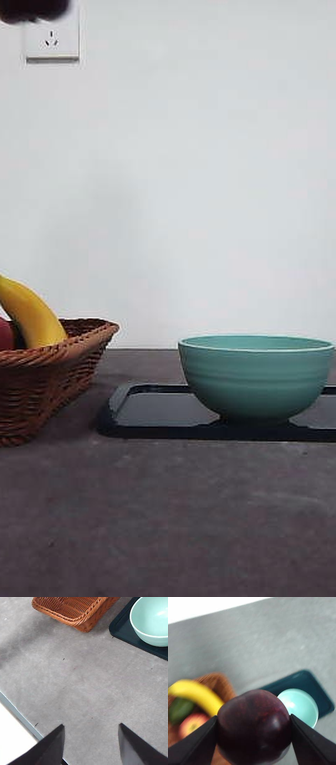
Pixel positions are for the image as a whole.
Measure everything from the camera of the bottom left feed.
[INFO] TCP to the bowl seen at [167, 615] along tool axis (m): 0.297
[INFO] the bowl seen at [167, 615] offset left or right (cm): 15.5 to the right
